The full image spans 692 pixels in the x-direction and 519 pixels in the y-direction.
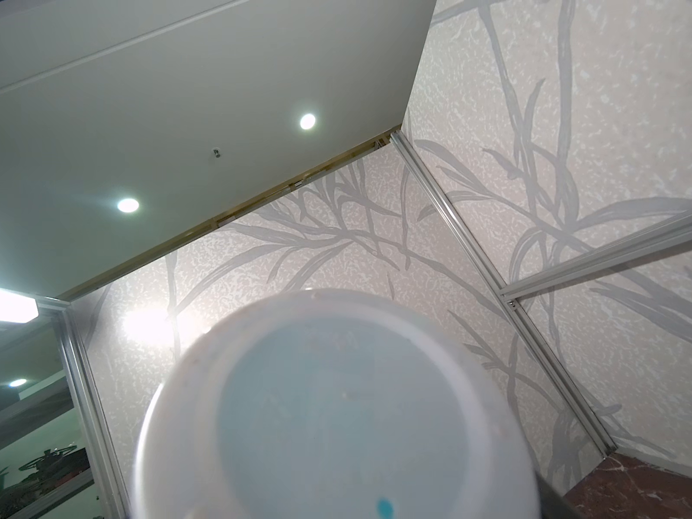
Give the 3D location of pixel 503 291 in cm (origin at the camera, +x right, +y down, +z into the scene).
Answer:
(40.9, 7.9, 75.1)

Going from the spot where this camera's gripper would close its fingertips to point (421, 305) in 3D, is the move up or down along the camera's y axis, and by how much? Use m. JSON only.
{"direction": "down", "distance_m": 0.065}

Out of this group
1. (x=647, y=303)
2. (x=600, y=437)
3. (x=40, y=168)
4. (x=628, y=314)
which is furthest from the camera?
(x=40, y=168)

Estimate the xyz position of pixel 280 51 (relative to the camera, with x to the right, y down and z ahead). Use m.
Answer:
(-0.333, -0.993, 1.508)

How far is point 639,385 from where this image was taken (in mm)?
554

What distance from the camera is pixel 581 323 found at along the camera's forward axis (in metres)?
0.613

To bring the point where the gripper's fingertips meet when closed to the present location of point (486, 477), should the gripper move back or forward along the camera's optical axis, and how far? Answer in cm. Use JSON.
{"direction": "back", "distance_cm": 2.4}

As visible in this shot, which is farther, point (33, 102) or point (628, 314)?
point (33, 102)

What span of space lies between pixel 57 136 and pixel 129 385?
129.5 centimetres

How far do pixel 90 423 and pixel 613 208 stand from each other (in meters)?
1.109

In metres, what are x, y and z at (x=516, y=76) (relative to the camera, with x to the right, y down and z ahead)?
(0.298, -0.298, 0.507)

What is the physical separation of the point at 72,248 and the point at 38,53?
4.116ft

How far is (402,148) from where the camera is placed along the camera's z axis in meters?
0.891

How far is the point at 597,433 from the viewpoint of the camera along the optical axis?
0.682 metres

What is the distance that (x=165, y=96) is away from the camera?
1428mm

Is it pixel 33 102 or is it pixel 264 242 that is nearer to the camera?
pixel 264 242

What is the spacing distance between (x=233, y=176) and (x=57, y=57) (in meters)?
1.008

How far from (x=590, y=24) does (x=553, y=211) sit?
280mm

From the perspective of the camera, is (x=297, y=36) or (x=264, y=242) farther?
(x=297, y=36)

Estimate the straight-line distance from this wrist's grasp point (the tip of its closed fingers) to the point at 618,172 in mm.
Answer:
559

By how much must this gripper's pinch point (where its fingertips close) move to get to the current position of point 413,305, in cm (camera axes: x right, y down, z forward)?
(18.1, 6.5, 69.6)

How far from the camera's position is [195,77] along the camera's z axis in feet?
4.668

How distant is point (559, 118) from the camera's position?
1.556 ft

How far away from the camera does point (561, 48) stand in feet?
1.407

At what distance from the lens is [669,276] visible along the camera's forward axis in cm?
43.4

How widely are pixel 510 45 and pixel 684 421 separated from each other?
2.251ft

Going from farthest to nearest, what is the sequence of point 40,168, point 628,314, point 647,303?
point 40,168
point 628,314
point 647,303
